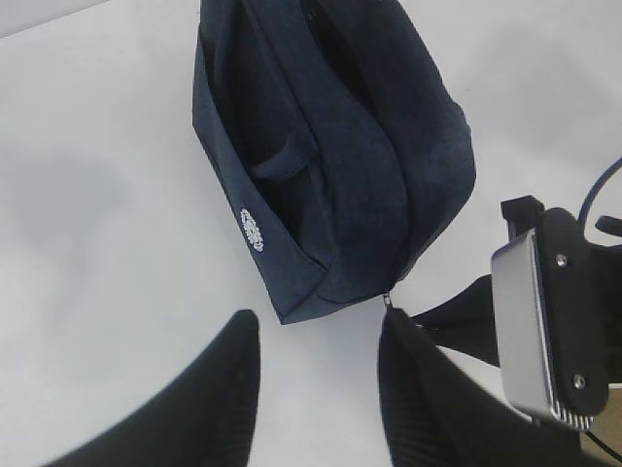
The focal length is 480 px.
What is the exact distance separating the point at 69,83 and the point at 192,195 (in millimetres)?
171

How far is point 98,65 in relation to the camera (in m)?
0.48

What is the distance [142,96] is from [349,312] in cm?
28.8

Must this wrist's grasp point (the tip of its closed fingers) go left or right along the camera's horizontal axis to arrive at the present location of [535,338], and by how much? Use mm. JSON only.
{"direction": "right", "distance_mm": 83}

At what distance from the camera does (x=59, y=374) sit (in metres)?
0.37

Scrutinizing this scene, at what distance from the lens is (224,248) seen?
0.42 m

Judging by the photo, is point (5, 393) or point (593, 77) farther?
point (593, 77)

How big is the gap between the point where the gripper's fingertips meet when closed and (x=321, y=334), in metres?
0.29

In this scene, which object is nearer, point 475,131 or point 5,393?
point 5,393

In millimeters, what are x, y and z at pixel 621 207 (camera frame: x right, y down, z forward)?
(306, -10, 476)

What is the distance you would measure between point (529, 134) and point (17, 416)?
0.52m

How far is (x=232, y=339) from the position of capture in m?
0.10

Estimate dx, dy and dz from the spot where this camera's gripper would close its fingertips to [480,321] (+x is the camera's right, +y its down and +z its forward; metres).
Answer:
(0.079, 0.018, 0.111)

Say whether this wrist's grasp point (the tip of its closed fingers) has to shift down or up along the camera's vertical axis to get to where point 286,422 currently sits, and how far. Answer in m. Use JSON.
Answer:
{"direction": "down", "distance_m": 0.126}

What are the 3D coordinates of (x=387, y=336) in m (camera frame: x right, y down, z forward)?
(0.017, 0.026, 0.107)

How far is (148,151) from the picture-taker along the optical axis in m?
0.45

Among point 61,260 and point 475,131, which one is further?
point 475,131

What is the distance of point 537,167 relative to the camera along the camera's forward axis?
1.595 feet

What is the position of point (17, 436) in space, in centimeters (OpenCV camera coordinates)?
(-21.4, 15.9, 34.9)

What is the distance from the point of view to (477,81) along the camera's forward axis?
523mm

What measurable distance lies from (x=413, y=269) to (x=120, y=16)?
39.8 centimetres

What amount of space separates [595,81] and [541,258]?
0.45 metres

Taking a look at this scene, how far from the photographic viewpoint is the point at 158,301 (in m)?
0.40

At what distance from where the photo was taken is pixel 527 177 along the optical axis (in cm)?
48.0

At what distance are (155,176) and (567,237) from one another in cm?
34.9
